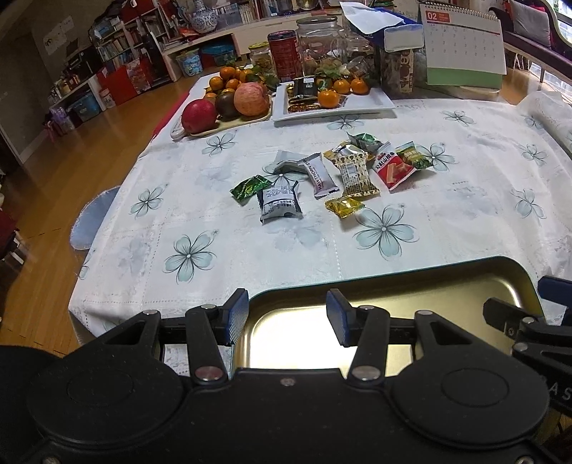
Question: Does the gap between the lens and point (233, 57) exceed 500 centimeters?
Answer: no

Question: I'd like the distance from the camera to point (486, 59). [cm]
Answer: ~41.2 centimeters

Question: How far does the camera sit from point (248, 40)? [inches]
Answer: ~72.4 inches

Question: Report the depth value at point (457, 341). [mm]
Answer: ~71 millimeters

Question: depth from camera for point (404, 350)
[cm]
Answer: ~21.3 centimeters

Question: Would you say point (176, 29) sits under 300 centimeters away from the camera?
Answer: yes

